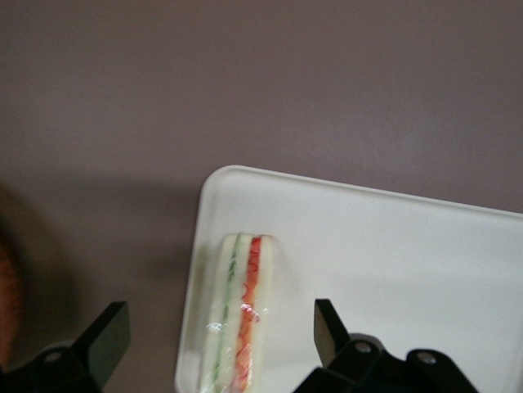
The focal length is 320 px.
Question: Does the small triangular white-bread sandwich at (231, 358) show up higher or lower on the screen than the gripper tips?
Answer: Lower

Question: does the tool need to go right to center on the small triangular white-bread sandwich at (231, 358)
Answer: No

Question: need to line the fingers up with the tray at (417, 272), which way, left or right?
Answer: Right

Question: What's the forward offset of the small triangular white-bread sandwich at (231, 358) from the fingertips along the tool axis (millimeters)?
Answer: Approximately 85 mm

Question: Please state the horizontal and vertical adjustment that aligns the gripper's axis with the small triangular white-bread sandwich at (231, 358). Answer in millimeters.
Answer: 14 mm to the left, 94 mm down

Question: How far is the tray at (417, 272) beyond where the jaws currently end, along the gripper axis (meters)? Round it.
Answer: Approximately 0.16 m

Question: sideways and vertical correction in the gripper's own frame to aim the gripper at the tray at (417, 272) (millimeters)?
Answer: 176 mm to the right, 51 mm down

